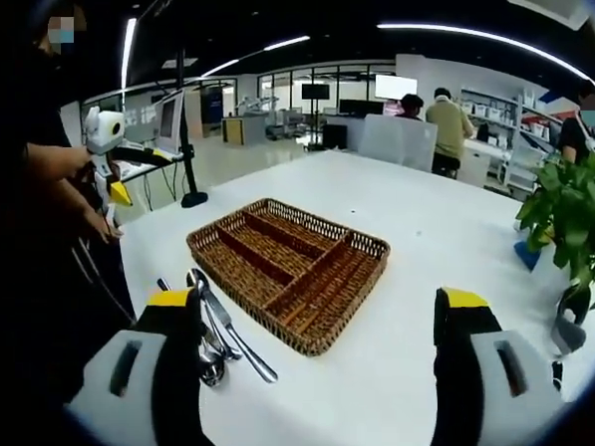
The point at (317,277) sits 372 millimeters from the camera.
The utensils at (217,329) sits 288 millimeters from the camera.
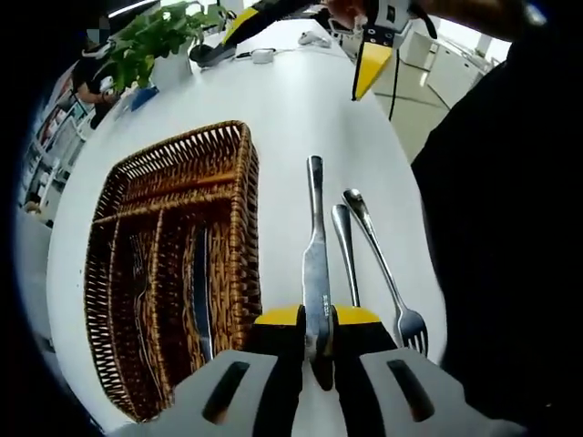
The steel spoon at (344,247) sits 177 millimeters from the camera.
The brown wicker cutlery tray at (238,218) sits 136 millimeters from the camera.
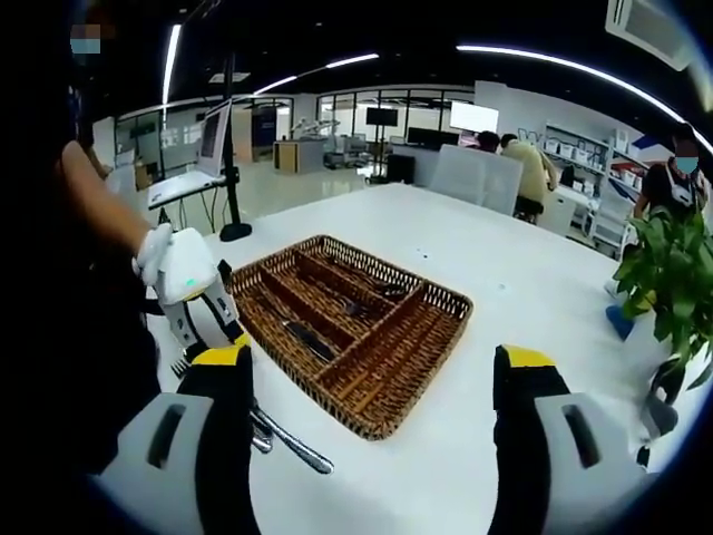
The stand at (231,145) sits 709 millimeters from the camera.
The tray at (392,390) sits 253 millimeters from the camera.
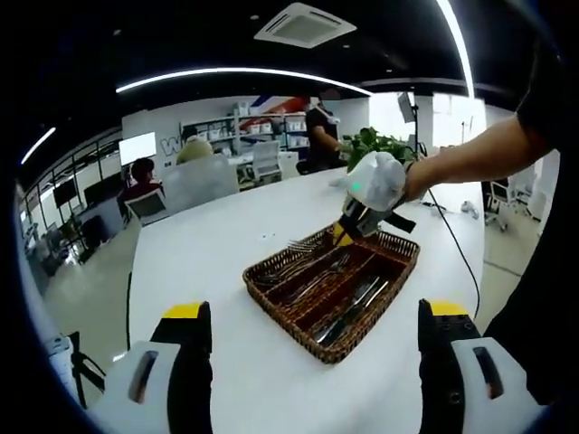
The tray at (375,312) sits 274 millimeters from the camera.
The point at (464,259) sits 389 millimeters from the camera.
